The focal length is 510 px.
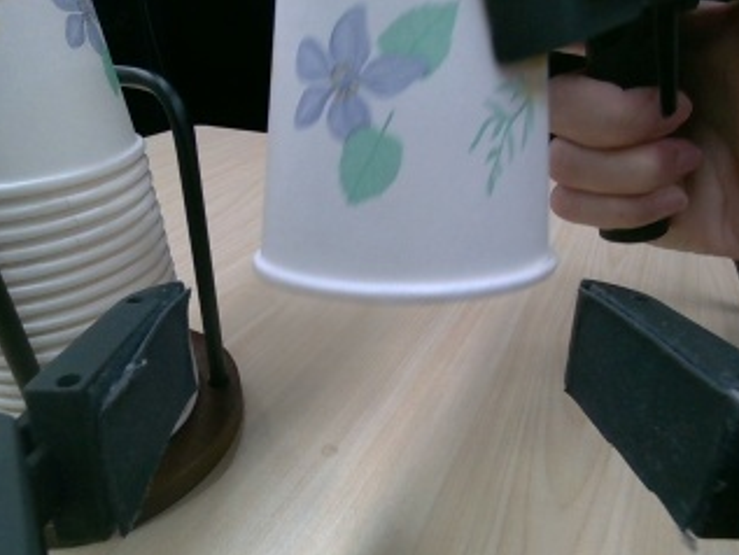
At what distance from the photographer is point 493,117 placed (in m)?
0.094

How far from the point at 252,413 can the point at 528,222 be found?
0.483ft

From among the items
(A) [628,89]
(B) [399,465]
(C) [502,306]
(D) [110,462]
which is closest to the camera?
(D) [110,462]

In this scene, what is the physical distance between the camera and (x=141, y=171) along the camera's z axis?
0.483 feet

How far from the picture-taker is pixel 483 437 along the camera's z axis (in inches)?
7.89

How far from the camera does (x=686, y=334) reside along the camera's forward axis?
0.263ft

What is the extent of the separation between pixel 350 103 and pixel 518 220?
0.039 meters

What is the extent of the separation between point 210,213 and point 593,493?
0.323 metres

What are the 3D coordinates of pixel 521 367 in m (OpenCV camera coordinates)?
(0.069, 0.041, 0.239)

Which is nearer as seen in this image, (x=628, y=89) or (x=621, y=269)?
(x=628, y=89)

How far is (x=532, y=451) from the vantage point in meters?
0.194

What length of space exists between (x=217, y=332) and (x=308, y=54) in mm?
124

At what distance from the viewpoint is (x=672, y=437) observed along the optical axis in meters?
0.075

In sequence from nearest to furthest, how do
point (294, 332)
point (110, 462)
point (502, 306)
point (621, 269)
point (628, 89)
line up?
point (110, 462) → point (628, 89) → point (294, 332) → point (502, 306) → point (621, 269)

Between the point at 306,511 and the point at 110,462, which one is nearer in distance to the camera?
the point at 110,462

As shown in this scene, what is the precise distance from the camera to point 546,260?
0.304ft

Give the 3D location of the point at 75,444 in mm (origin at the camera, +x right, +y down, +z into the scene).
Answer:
(-37, 21, 60)

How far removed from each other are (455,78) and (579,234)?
30.8 cm

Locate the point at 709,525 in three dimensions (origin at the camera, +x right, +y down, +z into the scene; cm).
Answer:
(4.5, 3.3, 7.0)

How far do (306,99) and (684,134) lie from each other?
0.527ft

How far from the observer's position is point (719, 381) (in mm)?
68

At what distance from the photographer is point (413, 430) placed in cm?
20.2

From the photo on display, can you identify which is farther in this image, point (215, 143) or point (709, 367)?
point (215, 143)
